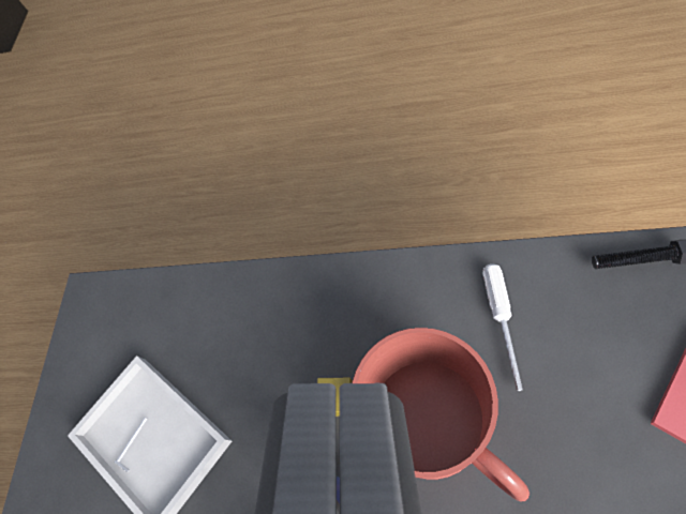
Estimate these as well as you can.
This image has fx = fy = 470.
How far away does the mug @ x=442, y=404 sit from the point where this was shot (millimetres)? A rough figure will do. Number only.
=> 373
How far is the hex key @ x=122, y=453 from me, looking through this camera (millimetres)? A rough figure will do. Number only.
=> 404
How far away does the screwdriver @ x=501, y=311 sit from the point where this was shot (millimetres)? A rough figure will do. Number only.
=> 385
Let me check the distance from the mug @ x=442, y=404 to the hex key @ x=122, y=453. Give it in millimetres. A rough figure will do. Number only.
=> 273
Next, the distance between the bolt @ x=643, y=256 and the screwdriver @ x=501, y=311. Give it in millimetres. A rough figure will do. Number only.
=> 123
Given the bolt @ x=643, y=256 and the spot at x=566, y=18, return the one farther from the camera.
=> spot at x=566, y=18
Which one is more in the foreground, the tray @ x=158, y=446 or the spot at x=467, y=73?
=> tray @ x=158, y=446
